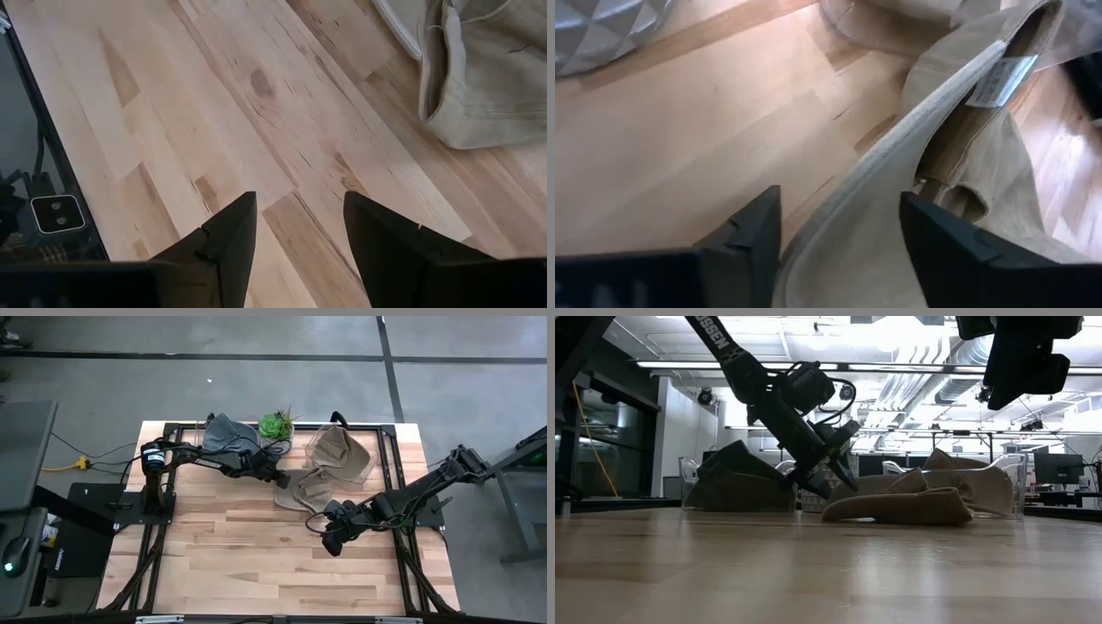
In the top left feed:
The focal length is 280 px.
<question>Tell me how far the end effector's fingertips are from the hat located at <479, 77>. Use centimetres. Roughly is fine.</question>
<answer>roughly 18 cm</answer>
